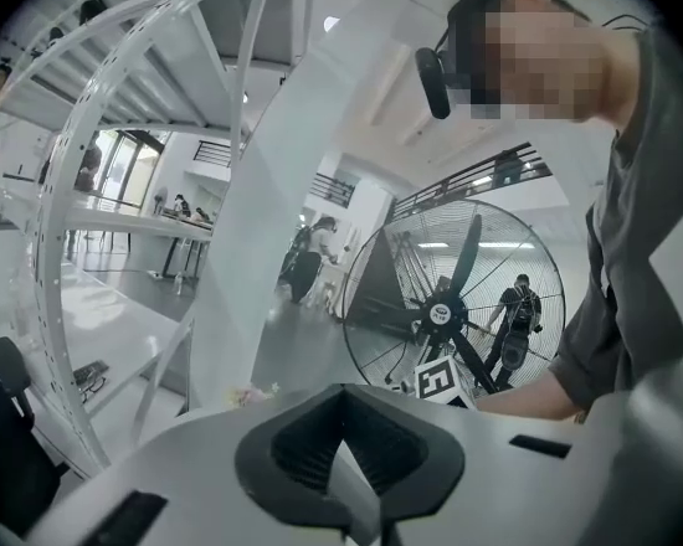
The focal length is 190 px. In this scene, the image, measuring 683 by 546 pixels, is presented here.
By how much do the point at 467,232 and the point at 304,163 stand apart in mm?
579

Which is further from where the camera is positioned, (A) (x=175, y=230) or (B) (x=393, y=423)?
(A) (x=175, y=230)

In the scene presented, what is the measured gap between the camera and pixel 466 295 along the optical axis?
0.546 m

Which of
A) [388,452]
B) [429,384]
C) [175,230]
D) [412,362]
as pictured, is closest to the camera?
[388,452]

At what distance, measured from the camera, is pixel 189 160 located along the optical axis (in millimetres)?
3932

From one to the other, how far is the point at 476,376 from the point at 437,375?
1.497 ft

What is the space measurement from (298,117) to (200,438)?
0.763 m

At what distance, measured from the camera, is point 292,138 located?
537 mm

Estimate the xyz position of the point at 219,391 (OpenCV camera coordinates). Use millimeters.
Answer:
(-492, 465, 583)

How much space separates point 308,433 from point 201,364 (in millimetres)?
745

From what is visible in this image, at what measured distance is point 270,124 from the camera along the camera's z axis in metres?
0.509

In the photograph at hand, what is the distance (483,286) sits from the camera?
1.717ft

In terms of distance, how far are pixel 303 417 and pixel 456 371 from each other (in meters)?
0.225

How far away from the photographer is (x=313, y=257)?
309.2cm

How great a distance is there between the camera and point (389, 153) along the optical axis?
449.1cm

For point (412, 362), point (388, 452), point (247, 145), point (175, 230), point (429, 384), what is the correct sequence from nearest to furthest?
point (388, 452) → point (429, 384) → point (175, 230) → point (247, 145) → point (412, 362)

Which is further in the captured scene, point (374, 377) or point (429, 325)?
point (374, 377)

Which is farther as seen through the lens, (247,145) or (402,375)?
(402,375)

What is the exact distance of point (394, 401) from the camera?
0.254 ft

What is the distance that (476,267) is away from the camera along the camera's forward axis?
1.760 ft

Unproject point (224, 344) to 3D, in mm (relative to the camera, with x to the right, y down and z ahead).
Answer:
(-412, 244, 564)

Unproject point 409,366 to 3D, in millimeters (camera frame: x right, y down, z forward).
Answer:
(276, 377, 678)

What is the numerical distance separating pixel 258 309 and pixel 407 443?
634mm
